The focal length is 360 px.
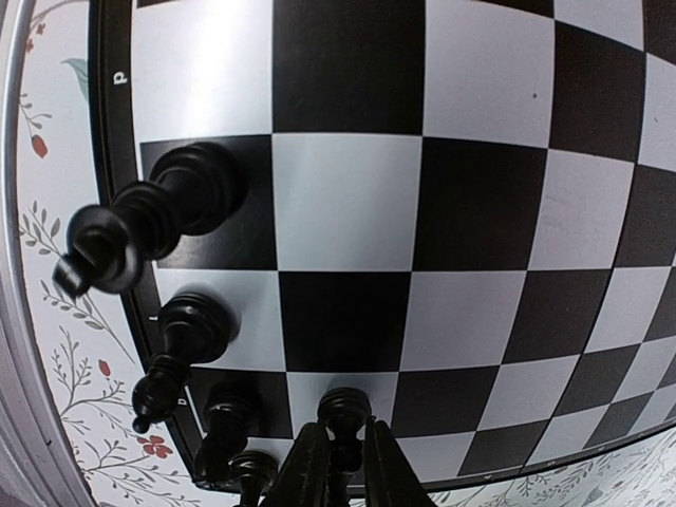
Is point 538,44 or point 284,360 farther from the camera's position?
point 284,360

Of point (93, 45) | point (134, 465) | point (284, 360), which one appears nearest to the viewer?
point (93, 45)

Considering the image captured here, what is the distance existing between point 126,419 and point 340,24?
0.169 m

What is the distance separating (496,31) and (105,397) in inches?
7.34

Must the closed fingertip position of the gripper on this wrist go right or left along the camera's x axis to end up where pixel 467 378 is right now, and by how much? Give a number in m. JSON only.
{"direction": "right", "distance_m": 0.037}

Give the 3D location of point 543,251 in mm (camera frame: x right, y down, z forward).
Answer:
(53, 0, 83)

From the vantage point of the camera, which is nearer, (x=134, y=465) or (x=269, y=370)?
(x=269, y=370)

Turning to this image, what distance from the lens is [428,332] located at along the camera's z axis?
91mm

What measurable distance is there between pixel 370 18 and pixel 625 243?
3.63 inches

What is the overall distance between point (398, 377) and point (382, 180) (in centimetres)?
5.6

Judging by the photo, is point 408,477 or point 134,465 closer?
point 408,477

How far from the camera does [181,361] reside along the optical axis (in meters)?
0.071

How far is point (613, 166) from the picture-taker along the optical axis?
74 millimetres

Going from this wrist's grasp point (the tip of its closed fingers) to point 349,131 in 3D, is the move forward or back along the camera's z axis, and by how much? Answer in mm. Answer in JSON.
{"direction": "back", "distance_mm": 22}

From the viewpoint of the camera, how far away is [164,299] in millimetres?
86

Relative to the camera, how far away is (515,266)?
8.4 centimetres

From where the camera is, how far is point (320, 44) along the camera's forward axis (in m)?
0.065

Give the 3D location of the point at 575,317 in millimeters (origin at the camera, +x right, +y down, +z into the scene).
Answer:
(71, 20, 92)

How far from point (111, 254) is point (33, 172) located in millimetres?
93

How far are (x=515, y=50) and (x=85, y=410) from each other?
0.209 meters

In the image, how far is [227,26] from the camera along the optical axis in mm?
62

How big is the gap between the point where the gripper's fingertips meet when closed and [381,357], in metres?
0.026

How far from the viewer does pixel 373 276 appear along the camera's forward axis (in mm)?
84

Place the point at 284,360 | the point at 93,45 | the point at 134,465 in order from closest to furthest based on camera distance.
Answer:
the point at 93,45, the point at 284,360, the point at 134,465

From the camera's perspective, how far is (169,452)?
5.43 inches

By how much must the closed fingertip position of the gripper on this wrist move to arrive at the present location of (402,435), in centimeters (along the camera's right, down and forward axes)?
(2.0, 0.9, 1.5)

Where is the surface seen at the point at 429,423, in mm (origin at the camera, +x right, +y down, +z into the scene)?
(29, 56, 106)
